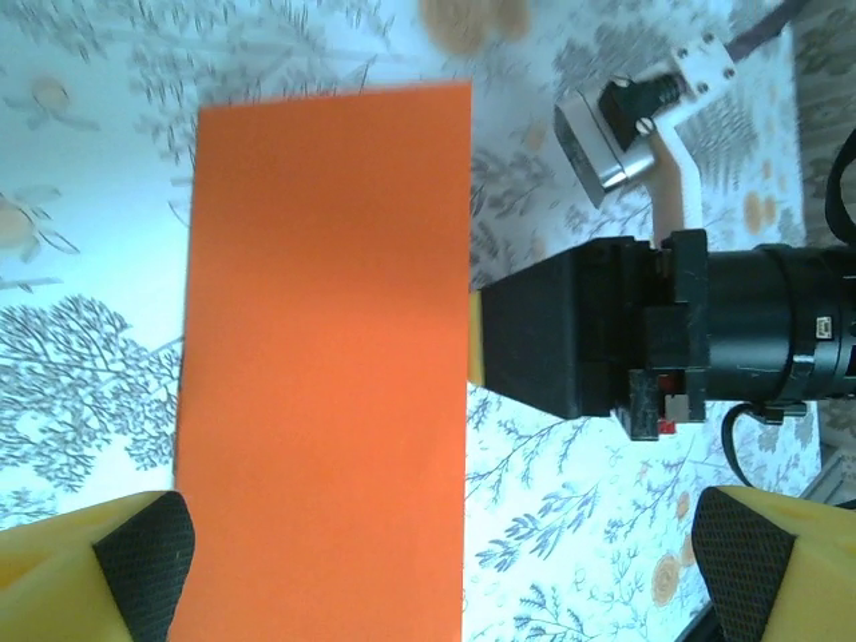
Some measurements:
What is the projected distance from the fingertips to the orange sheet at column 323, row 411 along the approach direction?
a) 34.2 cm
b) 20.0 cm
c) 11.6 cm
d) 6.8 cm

d

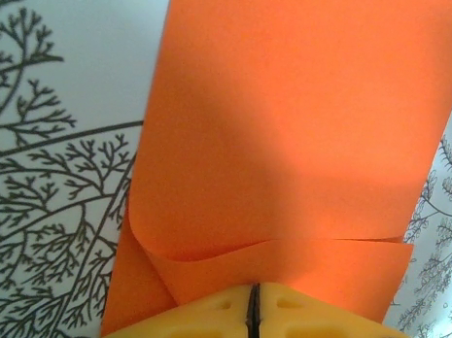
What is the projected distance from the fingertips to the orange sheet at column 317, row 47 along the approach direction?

1.6 cm

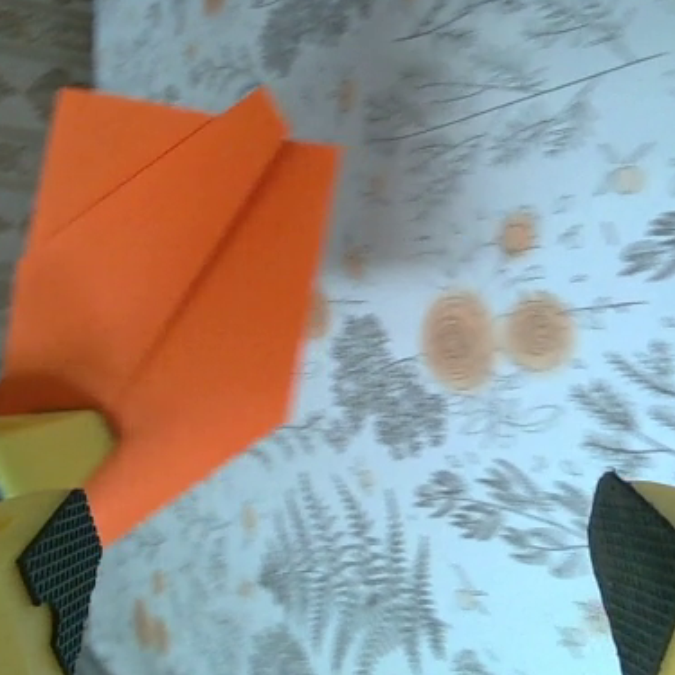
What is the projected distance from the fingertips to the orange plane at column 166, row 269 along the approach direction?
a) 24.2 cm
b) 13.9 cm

b

